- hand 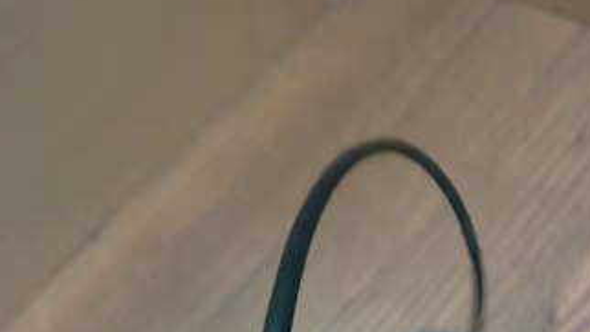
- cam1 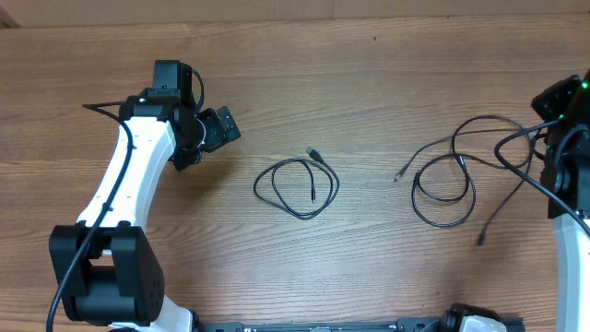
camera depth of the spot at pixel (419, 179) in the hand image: 50.7 centimetres
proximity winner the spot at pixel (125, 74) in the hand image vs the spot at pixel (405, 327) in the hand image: The spot at pixel (405, 327) in the hand image
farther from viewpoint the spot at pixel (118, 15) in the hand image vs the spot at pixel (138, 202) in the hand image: The spot at pixel (138, 202) in the hand image
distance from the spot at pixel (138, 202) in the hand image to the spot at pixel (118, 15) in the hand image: 19.1 centimetres
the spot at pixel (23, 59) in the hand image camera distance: 46.1 centimetres
